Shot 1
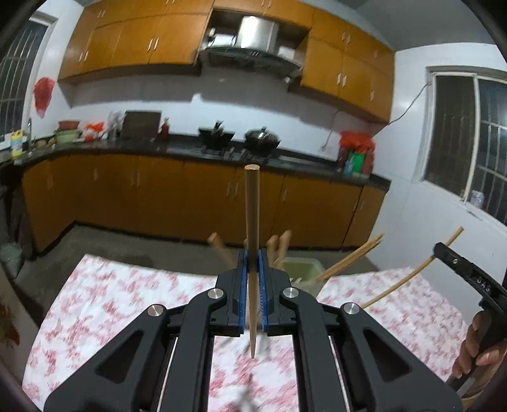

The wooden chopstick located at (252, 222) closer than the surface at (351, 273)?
yes

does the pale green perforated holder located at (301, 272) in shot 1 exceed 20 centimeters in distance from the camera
yes

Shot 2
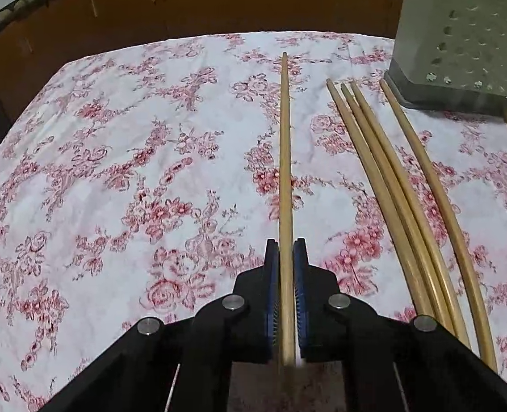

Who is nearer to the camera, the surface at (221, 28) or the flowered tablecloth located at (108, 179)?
the flowered tablecloth located at (108, 179)

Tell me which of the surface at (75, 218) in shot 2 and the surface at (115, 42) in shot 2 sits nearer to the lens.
the surface at (75, 218) in shot 2

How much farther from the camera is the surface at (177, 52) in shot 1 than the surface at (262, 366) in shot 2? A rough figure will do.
101 centimeters

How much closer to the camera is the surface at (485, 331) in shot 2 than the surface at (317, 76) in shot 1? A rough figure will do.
128 centimeters

